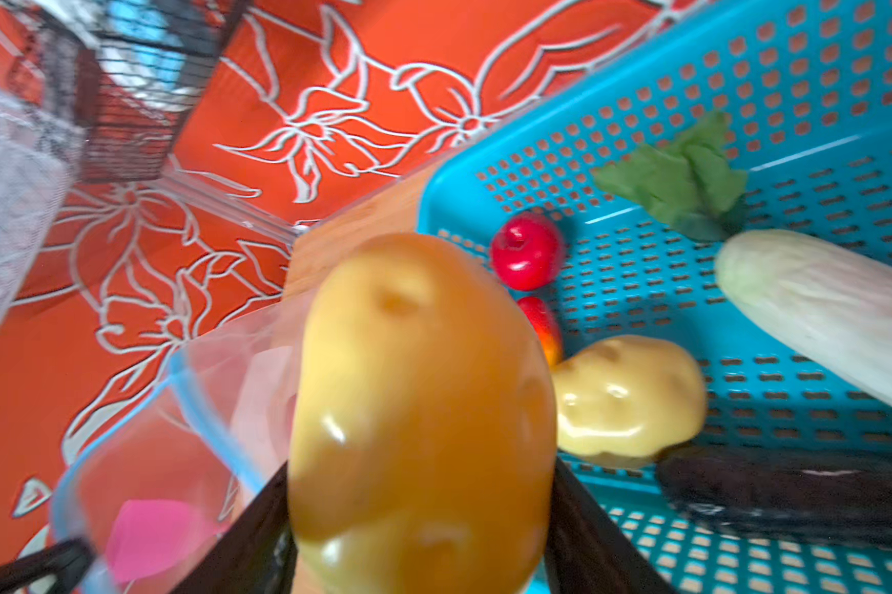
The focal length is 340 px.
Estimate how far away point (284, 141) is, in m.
0.538
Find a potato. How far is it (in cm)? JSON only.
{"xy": [426, 437], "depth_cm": 6.7}
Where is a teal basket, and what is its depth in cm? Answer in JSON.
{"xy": [805, 55], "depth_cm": 17.2}
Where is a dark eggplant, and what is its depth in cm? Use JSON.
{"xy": [811, 497], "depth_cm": 15.0}
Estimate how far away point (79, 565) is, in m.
0.184
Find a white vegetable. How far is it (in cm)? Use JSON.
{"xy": [811, 305], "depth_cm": 15.7}
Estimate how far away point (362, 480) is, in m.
0.066
